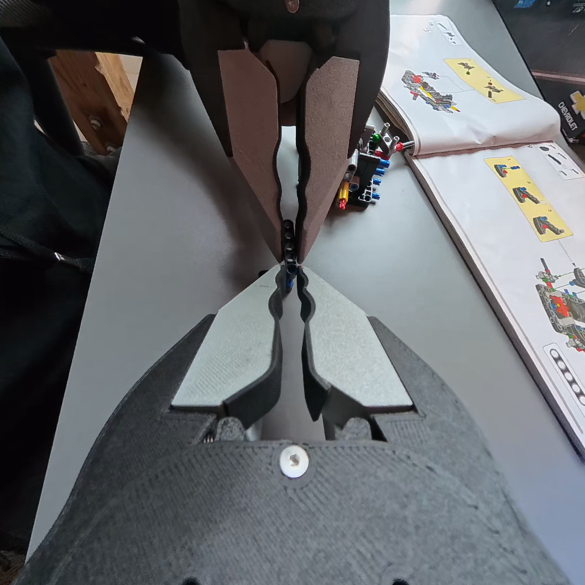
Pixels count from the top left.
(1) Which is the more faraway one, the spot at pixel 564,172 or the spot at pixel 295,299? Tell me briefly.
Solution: The spot at pixel 564,172.
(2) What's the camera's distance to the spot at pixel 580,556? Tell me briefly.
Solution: 13.9 cm, roughly.
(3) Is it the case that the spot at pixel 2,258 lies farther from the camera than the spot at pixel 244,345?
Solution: Yep.
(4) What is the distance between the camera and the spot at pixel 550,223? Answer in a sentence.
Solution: I'd estimate 22.8 cm.
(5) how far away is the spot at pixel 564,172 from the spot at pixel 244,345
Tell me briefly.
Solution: Around 37.7 cm, point to point.
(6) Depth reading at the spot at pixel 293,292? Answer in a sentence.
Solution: I'd say 17.6 cm.
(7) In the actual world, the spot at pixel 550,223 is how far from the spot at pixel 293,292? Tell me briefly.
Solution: About 25.3 cm, straight-line.
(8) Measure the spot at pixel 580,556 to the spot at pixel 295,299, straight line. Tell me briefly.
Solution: Just about 21.9 cm.
